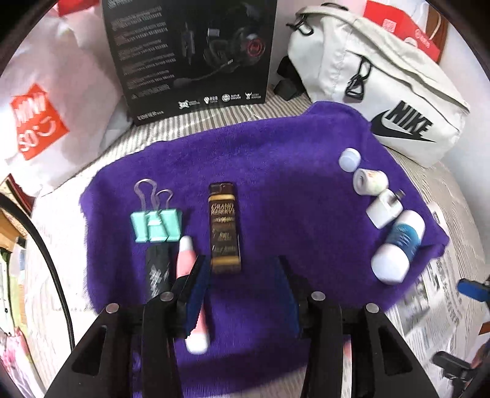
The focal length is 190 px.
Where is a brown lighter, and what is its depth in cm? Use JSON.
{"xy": [225, 249], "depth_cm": 13.9}
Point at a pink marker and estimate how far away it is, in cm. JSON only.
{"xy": [198, 340], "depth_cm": 10.5}
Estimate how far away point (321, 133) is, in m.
0.202
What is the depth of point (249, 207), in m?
0.167
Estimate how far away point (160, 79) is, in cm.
18.3
